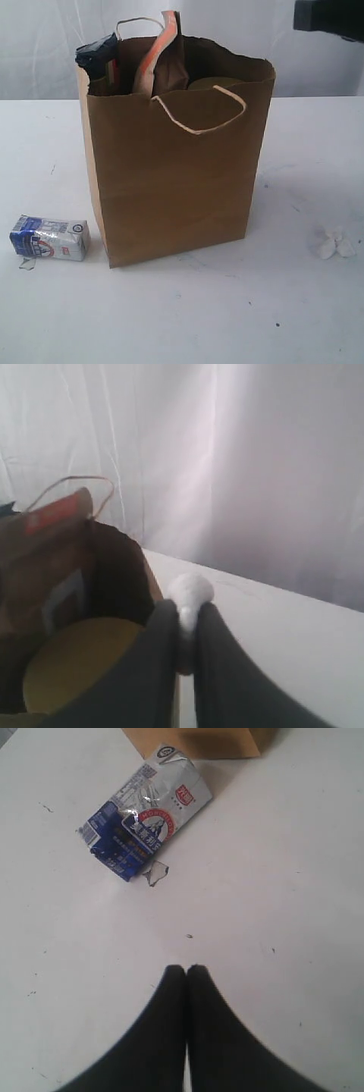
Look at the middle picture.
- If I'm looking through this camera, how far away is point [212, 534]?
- 29 inches.
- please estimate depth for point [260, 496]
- 26 inches.
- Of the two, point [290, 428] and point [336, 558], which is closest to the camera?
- Point [290, 428].
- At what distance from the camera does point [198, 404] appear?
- 24 inches.
